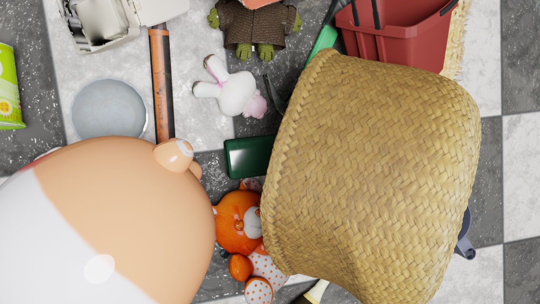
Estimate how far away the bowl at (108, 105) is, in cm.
56.0
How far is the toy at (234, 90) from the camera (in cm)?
59.6
